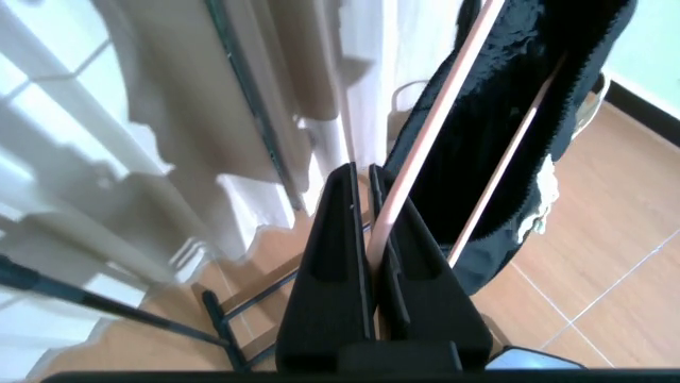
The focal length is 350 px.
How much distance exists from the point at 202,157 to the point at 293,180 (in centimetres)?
28.2

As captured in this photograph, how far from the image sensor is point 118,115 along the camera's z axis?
63.3cm

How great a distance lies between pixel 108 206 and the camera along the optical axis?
808 mm

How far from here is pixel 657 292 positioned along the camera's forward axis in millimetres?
1067

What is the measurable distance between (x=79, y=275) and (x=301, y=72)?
31.23 inches

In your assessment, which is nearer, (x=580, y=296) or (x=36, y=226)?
(x=36, y=226)

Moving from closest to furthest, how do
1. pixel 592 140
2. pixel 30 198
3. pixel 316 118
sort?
pixel 30 198, pixel 316 118, pixel 592 140

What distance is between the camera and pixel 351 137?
1.172m

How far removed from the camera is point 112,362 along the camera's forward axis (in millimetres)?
1099

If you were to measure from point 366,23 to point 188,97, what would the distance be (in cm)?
43.1

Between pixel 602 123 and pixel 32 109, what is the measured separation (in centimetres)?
179.0

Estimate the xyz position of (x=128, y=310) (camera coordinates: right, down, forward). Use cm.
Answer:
(-38.7, 21.8, 64.2)

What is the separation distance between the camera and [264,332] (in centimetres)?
110.2

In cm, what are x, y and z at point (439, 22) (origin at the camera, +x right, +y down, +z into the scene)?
(28.0, -46.1, 94.0)

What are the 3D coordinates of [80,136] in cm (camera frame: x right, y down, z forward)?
(-50.6, -11.0, 68.3)

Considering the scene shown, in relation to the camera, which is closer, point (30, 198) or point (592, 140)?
point (30, 198)

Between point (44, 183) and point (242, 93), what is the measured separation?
42.1 centimetres

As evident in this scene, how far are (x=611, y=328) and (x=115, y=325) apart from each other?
5.118ft

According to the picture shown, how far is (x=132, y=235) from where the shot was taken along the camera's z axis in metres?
0.900

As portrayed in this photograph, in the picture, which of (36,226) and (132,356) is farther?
(132,356)

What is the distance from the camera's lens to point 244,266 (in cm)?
121.8

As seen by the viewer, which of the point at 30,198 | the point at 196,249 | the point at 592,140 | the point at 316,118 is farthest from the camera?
the point at 592,140

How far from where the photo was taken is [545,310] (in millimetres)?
1063
